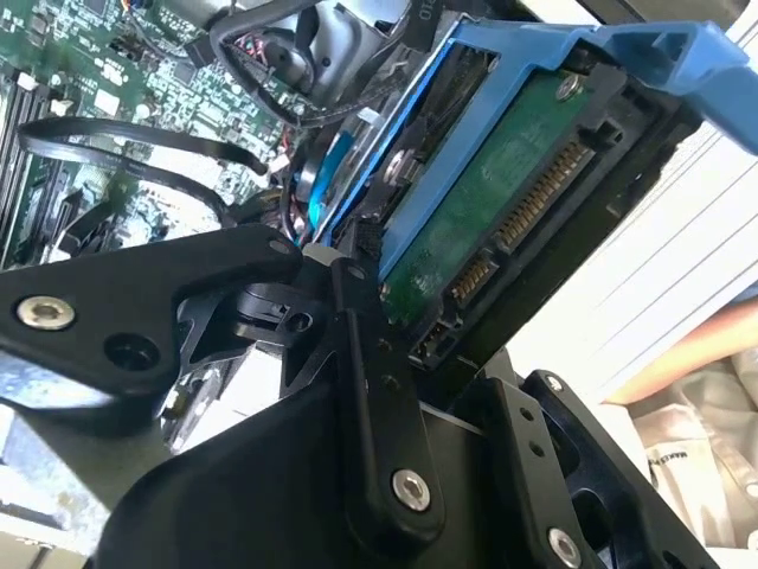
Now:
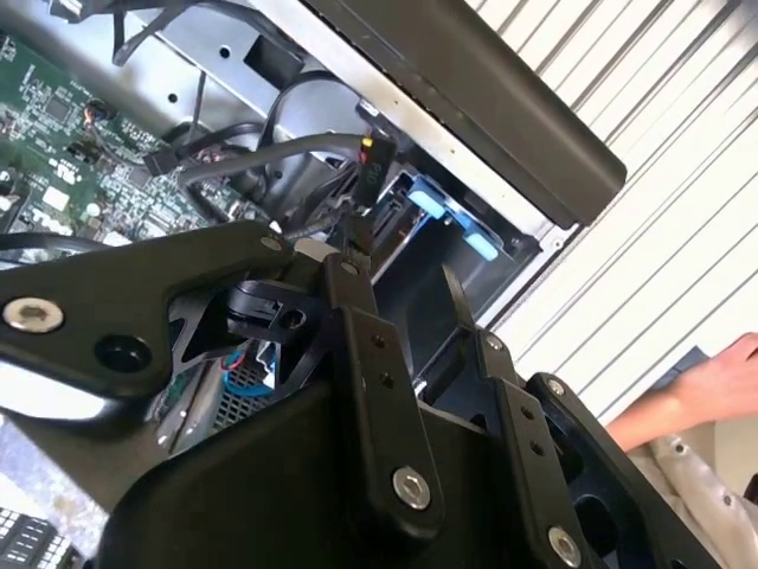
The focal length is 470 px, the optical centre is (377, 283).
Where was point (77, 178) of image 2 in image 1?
[124, 78]
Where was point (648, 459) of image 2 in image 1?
[728, 375]
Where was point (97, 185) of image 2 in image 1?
[144, 85]
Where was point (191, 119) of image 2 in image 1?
[229, 3]
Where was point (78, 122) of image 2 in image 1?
[117, 14]
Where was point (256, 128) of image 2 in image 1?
[299, 6]
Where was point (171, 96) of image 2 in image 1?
out of view
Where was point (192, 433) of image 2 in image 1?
hidden
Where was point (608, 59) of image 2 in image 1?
out of view
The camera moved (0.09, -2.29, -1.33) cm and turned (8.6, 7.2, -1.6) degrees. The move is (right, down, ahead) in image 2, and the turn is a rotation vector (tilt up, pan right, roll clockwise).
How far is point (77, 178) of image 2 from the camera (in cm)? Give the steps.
Match in image 1: (124, 78)
Lens distortion: small
With the camera's turn undone = (124, 78) rotated by (-8.6, -7.2, 1.6) degrees = (64, 137)
Disparity in y = 137 - 178 = -41 px
Pixels from centre = 137 - 283 = -146 px
Depth = (focal length * move down - pixels from centre * move ahead) / disparity = (470 * (-2.29) - (-146) * (-1.33)) / (-41) = (-1076.3 - 194.18) / (-41) = -1270.48 / (-41) = 31.0 cm
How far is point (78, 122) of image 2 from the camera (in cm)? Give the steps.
Match in image 1: (117, 14)
Lens distortion: small
With the camera's turn undone = (117, 14) rotated by (-8.6, -7.2, 1.6) degrees = (64, 77)
Disparity in y = 77 - 122 = -45 px
Pixels from centre = 77 - 283 = -206 px
Depth = (focal length * move down - pixels from centre * move ahead) / disparity = (470 * (-2.29) - (-206) * (-1.33)) / (-45) = (-1076.3 - 273.98) / (-45) = -1350.28 / (-45) = 30.0 cm
